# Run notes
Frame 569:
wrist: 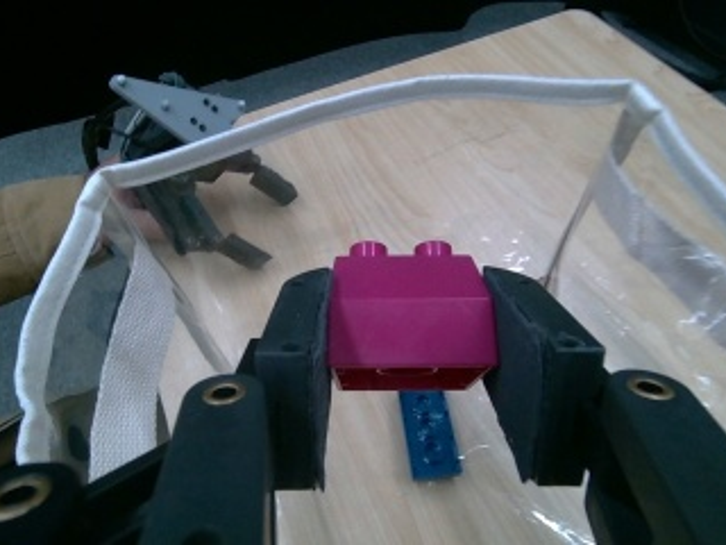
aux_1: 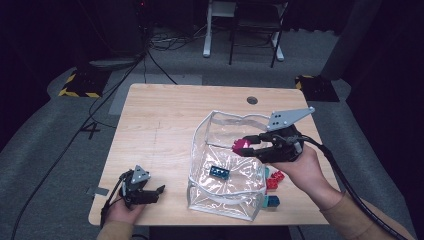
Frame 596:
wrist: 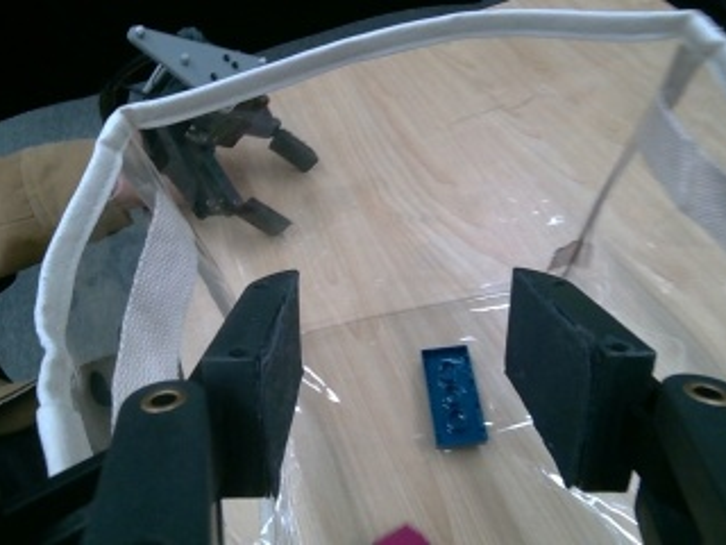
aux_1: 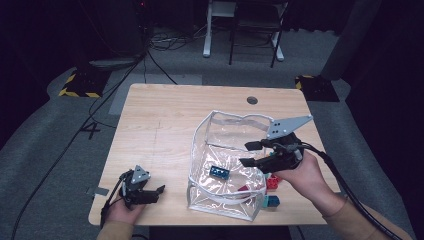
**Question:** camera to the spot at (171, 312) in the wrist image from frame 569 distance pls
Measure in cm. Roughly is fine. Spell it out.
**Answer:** Twenty-two centimetres.

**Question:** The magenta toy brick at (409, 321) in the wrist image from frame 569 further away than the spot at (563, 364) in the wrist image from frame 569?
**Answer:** Yes.

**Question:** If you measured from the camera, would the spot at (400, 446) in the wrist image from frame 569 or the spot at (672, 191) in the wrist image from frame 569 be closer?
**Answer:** The spot at (400, 446) in the wrist image from frame 569.

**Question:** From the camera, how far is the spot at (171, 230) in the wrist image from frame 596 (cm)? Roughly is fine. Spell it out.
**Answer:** Twenty-one centimetres.

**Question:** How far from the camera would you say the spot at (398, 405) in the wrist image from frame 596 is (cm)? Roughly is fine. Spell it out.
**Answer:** Thirty-two centimetres.

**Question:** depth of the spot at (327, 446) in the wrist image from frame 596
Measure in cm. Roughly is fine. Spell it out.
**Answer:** Thirty-one centimetres.

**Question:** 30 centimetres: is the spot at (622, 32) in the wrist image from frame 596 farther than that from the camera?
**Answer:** No.

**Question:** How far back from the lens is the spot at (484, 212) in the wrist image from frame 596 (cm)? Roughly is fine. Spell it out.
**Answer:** Forty centimetres.

